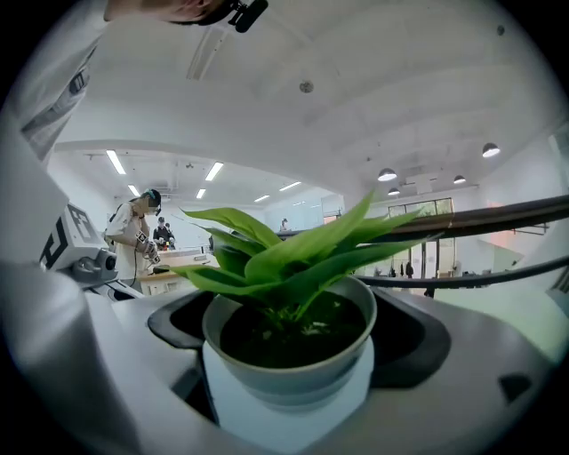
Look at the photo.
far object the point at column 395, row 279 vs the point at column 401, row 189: The point at column 401, row 189
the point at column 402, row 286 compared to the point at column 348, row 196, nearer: The point at column 402, row 286
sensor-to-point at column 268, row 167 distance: 8 feet
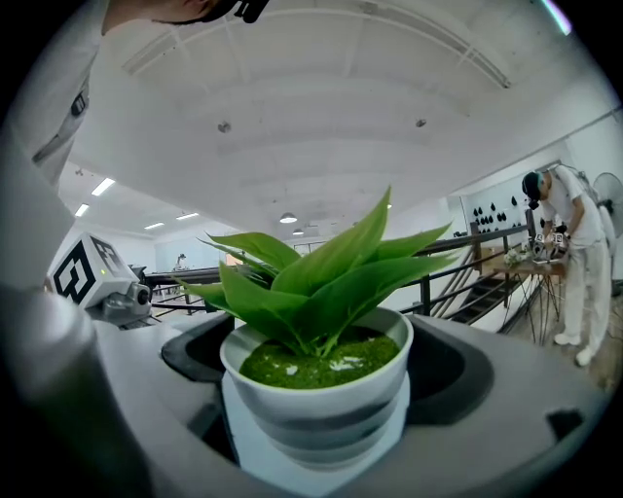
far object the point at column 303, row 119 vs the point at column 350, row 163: The point at column 350, row 163
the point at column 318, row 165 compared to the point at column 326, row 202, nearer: The point at column 318, row 165
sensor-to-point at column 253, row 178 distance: 13 feet
